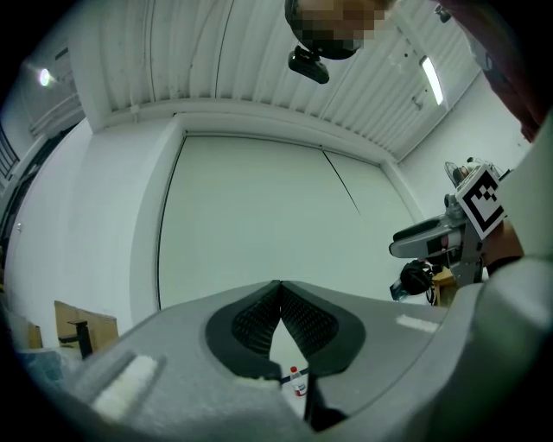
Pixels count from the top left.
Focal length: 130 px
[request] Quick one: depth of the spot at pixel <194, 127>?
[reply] It's 109.5 centimeters away.
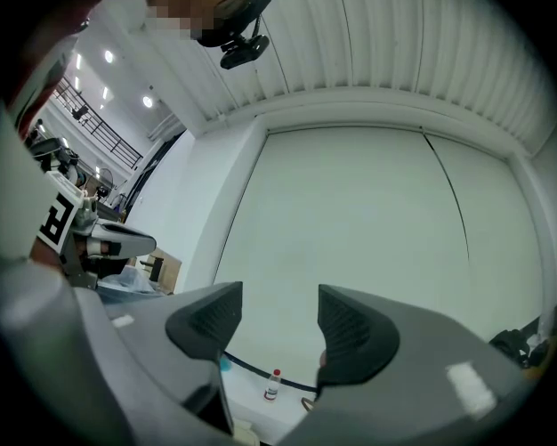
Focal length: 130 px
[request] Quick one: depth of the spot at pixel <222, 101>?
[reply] It's 139.3 centimeters away.
